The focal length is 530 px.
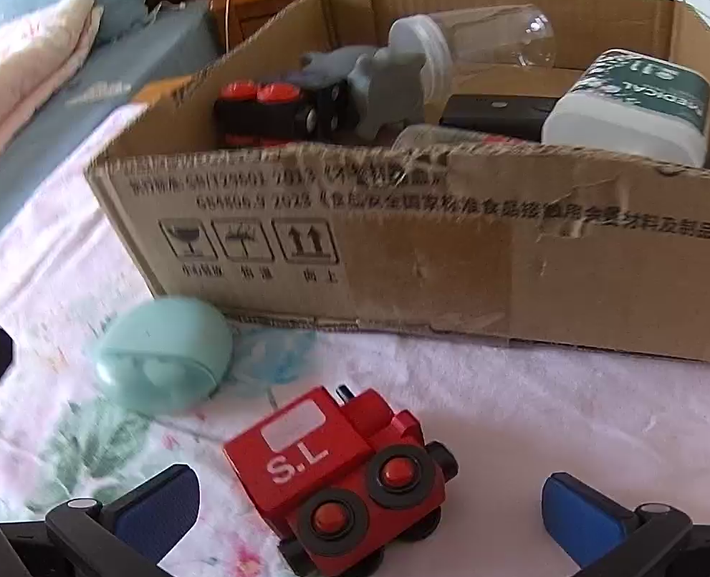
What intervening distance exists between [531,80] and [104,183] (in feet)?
0.858

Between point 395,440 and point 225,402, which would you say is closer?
point 395,440

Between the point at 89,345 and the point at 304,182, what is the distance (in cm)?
13.9

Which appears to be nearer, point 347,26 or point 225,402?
point 225,402

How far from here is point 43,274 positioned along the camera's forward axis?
0.902 ft

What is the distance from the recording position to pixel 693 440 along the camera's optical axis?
0.475 ft

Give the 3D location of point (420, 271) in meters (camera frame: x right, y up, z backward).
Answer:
(0.021, 0.006, -0.169)

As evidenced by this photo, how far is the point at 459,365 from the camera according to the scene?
18.2 centimetres

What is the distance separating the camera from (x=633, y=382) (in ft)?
0.538

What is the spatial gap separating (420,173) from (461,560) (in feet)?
0.357

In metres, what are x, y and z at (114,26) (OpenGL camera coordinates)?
(-0.513, 0.573, -0.965)

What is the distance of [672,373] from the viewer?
0.163 m

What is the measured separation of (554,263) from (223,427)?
12.4cm

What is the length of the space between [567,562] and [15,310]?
29.1 cm

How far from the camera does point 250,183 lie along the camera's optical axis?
16.1 cm

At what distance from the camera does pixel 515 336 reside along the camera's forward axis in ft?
0.582

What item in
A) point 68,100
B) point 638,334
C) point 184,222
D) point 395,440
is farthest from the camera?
point 68,100

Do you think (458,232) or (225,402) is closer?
(458,232)

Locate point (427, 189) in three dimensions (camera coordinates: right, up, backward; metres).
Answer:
(0.020, 0.028, -0.146)

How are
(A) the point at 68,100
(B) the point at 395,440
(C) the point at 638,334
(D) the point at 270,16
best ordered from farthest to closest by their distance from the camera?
(D) the point at 270,16 > (A) the point at 68,100 > (C) the point at 638,334 > (B) the point at 395,440

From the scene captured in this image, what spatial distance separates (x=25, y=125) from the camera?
2.448 ft

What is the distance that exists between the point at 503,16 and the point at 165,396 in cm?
27.2

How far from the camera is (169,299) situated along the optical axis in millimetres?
205
